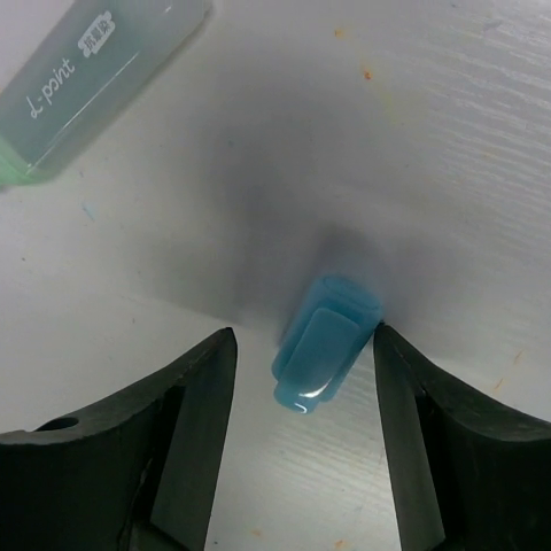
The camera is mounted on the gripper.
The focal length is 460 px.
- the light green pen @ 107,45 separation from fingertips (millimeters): 100
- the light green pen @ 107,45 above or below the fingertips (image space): above
